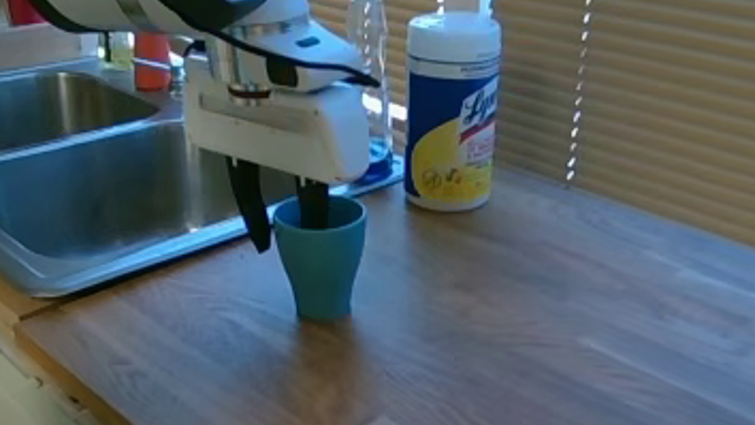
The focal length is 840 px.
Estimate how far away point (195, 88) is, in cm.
74.6
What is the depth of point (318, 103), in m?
0.644
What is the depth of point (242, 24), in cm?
64.8
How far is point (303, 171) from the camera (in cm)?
70.1
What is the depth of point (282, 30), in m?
0.650
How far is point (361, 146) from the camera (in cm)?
67.4
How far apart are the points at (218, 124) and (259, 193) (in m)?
0.074
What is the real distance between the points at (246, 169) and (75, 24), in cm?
19.6
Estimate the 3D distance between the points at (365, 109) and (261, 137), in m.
0.101
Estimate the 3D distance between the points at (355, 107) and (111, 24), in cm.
18.6
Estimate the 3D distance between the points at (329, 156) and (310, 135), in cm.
2.4
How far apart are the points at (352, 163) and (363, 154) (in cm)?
1.4
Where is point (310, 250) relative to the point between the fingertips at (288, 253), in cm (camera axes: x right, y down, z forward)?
2.4, 0.2, -4.1
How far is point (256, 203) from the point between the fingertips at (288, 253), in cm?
5.5
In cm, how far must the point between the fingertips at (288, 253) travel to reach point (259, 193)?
6.2
